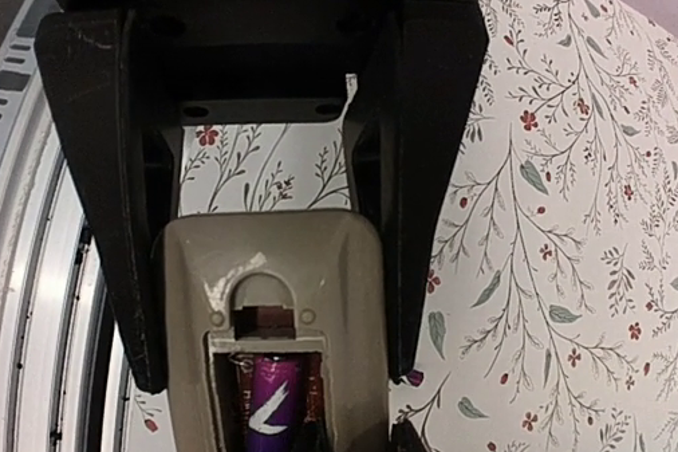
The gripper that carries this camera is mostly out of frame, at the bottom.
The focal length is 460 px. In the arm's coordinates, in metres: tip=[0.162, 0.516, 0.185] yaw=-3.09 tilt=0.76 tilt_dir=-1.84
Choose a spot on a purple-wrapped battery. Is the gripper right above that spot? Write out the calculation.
Purple-wrapped battery: at (276, 380)
Going straight down, the gripper lands at: (357, 437)
Error right in the image ≈ -0.019 m
Error up in the image ≈ 0.015 m
Image right, in the arm's axes = (cos(yaw), sin(yaw)) = (cos(-3.09), sin(-3.09)) = (-0.999, -0.052)
Image up, in the arm's axes = (-sin(yaw), cos(yaw)) = (0.052, -0.999)
Move = error right · image right + error up · image up = -0.019 · (-0.999, -0.052) + 0.015 · (0.052, -0.999) = (0.020, -0.014) m
Goal = tip + move = (0.162, 0.516) + (0.020, -0.014) = (0.182, 0.502) m
Length of the move = √(0.020² + (-0.014)²) = 0.024 m
Lined up (within 0.02 m)? 0.024 ≥ 0.02, so no
